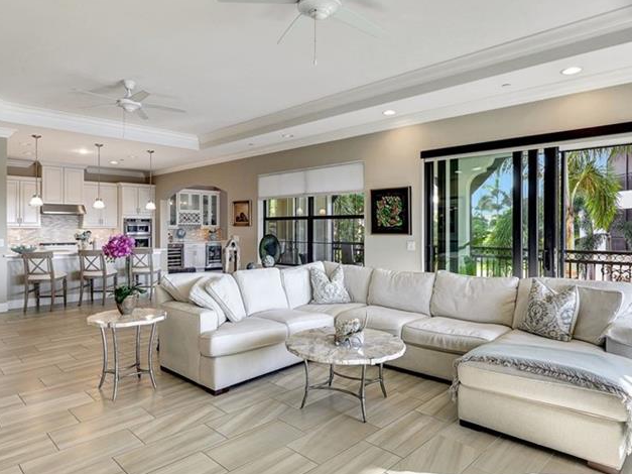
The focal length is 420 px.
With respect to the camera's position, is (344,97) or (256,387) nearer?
(256,387)

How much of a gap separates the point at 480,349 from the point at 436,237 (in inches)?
105

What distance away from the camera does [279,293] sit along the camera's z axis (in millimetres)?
4550

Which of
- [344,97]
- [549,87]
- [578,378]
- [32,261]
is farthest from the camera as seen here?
[32,261]

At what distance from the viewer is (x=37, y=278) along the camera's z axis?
21.7 ft

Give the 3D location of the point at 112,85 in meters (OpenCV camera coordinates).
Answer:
(-2.30, -1.73, 4.75)

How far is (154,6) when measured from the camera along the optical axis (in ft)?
10.1

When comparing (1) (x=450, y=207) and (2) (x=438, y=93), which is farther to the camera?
(1) (x=450, y=207)

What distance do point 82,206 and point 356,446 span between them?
9116 millimetres

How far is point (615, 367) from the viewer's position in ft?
8.43

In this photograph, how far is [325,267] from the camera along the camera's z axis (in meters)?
5.14

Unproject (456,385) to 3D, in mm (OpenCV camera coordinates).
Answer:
(991, 1045, 3008)

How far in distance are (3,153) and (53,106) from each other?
1.49 meters

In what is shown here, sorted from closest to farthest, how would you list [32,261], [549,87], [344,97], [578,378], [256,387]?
[578,378] → [256,387] → [549,87] → [344,97] → [32,261]

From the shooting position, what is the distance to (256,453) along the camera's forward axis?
2572 millimetres

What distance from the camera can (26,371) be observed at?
399 centimetres

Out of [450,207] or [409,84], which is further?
[450,207]

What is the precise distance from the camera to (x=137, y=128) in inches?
267

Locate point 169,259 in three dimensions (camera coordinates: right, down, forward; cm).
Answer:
(-368, 56, 1070)

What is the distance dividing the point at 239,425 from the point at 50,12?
3.33m

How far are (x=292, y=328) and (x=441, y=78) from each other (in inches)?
115

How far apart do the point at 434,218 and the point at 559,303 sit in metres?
2.27

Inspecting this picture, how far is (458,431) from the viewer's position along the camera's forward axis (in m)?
2.85
